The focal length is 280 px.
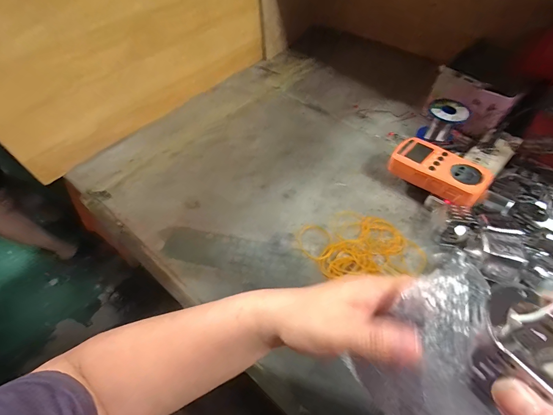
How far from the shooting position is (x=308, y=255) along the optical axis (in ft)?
1.30

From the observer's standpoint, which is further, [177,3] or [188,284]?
[177,3]

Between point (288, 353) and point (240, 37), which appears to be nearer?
point (288, 353)

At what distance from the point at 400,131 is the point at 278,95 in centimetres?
26.7

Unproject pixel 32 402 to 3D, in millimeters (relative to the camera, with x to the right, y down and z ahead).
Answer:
(-186, 149, 216)

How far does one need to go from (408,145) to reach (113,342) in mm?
458

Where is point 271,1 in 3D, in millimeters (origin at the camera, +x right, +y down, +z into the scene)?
(-11, -443, 608)

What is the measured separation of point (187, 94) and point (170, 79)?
0.166 feet

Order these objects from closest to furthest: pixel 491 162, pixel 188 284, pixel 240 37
pixel 188 284 < pixel 491 162 < pixel 240 37

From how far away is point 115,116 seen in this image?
0.53 m

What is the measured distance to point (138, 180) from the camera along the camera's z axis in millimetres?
485

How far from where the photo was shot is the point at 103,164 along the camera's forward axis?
0.50 m

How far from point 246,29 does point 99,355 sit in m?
0.64

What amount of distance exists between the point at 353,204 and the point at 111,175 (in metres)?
0.41

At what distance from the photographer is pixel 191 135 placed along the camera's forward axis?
0.54 metres

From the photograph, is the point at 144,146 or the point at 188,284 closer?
the point at 188,284

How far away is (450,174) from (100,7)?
539 mm

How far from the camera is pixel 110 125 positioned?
0.53 m

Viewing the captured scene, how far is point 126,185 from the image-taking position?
1.544 feet

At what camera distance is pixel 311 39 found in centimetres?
82.8

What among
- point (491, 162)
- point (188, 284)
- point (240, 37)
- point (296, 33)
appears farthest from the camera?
point (296, 33)

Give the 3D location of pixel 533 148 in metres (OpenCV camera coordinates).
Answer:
(0.404, -0.093, 0.444)

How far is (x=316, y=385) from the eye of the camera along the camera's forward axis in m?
0.31
